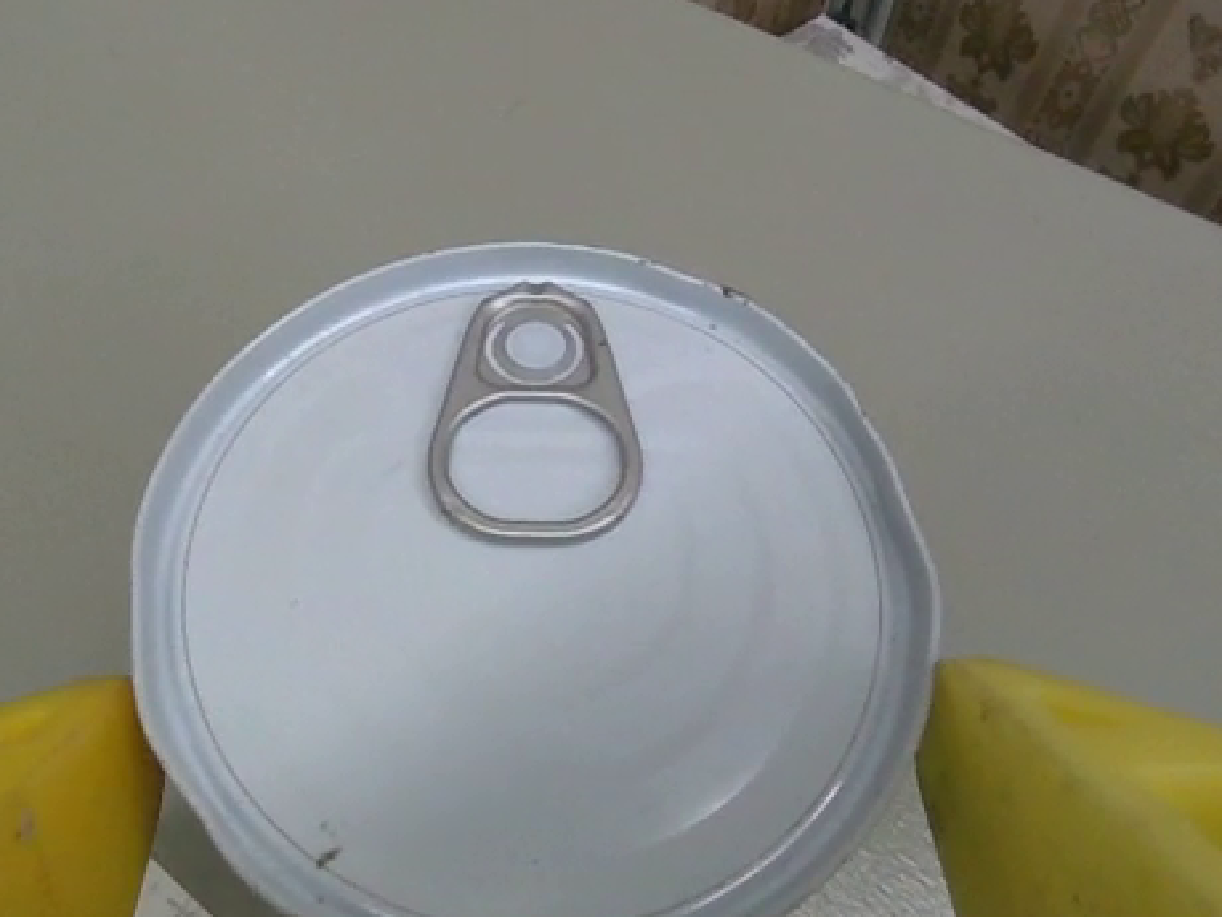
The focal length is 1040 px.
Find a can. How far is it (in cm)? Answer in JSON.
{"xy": [537, 607], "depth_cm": 9.2}
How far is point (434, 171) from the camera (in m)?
0.217
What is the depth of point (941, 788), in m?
0.088
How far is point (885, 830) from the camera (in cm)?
14.0
